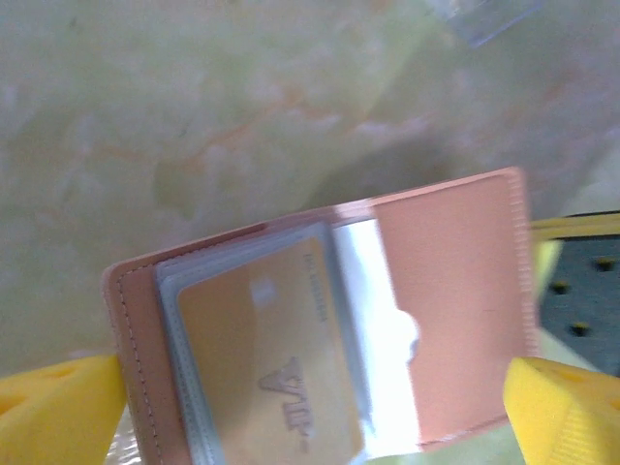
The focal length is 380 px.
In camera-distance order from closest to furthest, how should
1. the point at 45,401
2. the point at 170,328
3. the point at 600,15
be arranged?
the point at 45,401 < the point at 170,328 < the point at 600,15

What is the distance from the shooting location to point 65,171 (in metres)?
0.113

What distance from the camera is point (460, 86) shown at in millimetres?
181

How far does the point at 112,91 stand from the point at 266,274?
2.99 inches

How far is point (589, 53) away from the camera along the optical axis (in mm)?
225

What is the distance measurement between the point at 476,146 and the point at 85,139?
0.166 m

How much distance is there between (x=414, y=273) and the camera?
11.8cm

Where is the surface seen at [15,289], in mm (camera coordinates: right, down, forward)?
(-84, 16, 108)

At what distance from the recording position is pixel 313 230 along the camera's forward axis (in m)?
0.113

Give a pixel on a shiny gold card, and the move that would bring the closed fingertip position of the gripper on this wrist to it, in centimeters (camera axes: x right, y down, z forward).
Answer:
[262, 358], offset (-1.4, 0.5, 0.9)

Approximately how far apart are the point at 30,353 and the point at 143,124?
76 millimetres

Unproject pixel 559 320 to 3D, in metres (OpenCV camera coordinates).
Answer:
(0.098, 0.035, 0.148)

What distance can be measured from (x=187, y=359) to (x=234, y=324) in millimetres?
15

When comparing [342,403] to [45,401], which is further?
[342,403]

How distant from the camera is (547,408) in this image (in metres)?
0.079

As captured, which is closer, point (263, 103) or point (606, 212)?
point (263, 103)

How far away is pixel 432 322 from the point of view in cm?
12.0

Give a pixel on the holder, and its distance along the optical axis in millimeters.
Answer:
(455,291), 121 millimeters

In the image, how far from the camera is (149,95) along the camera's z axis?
123mm
